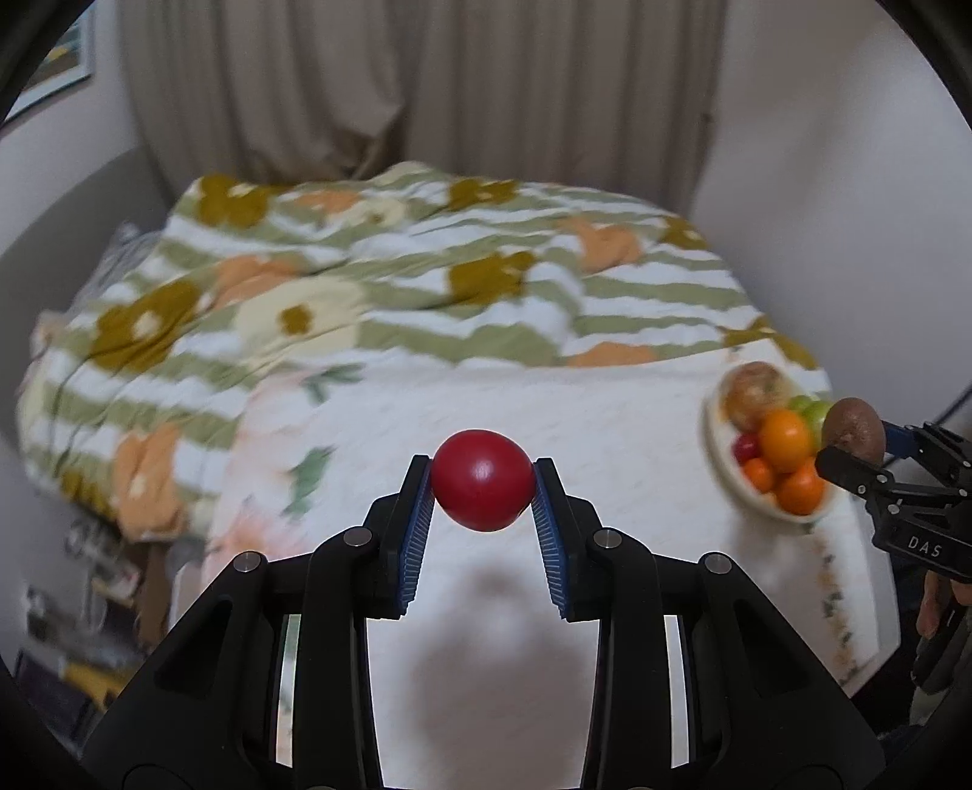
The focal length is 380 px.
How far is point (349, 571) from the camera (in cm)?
6.5
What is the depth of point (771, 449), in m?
0.250
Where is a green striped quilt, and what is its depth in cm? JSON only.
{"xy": [417, 264], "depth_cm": 76.5}
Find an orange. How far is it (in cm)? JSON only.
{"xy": [784, 434], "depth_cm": 24.1}
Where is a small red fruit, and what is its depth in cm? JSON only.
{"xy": [484, 481], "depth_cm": 10.2}
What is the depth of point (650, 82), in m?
0.945
